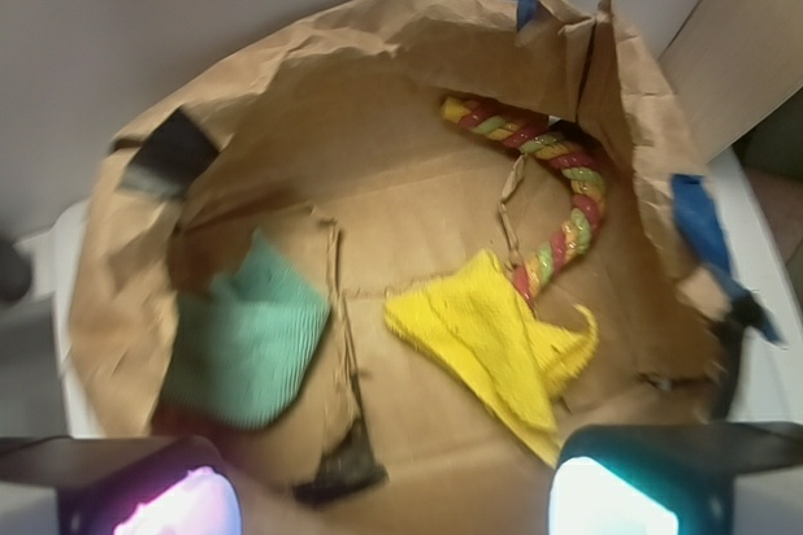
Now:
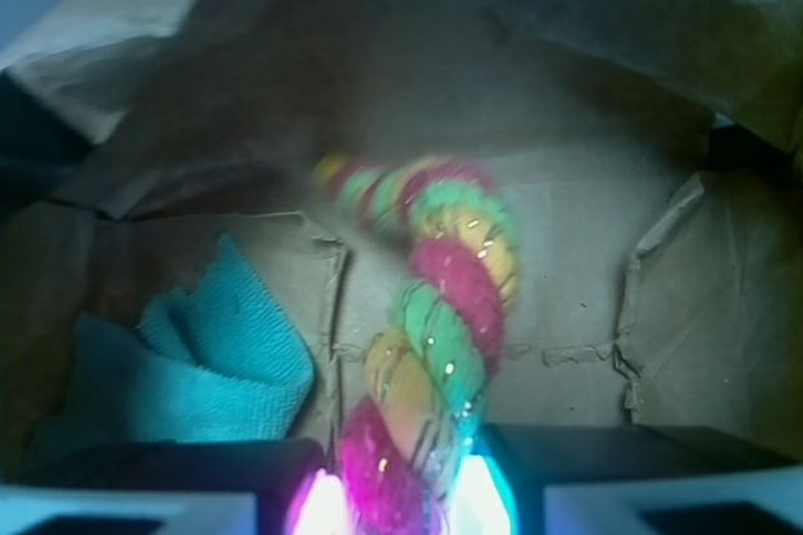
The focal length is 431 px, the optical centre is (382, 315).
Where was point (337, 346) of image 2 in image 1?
[340, 289]
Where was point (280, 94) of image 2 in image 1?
[287, 135]
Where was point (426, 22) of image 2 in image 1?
[370, 86]
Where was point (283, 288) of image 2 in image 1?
[300, 259]
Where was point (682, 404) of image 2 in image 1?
[567, 292]
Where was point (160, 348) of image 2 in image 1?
[226, 301]
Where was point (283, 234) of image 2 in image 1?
[295, 224]
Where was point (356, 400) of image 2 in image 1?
[358, 322]
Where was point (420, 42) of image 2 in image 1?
[368, 97]
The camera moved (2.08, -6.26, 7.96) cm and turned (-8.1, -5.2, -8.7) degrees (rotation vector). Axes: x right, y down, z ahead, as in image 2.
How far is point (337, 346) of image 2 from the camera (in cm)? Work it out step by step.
Match in image 1: (340, 289)
Lens distortion: small
Without the rotation = (340, 289) rotated by (8.1, 5.2, 8.7) degrees = (388, 224)
Parallax in y = 224 - 346 = -122 px
Pixels from centre = 224 - 315 = -91 px
Depth = (focal length * move down - pixels from centre * move ahead) / parallax = (431 * (-6.26) - (-91) * 7.96) / (-122) = (-2698.06 - (-724.36)) / (-122) = -1973.7 / (-122) = 16.2 cm
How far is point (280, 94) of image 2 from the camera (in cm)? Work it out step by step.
Match in image 1: (287, 135)
Lens distortion: small
Without the rotation = (287, 135) rotated by (8.1, 5.2, 8.7) degrees = (356, 51)
Parallax in x = 356 - 280 = 76 px
Pixels from centre = 356 - 382 = -26 px
Depth = (focal length * move right - pixels from centre * move ahead) / parallax = (431 * 2.08 - (-26) * 7.96) / 76 = (896.48 - (-206.96)) / 76 = 1103.44 / 76 = 14.5 cm
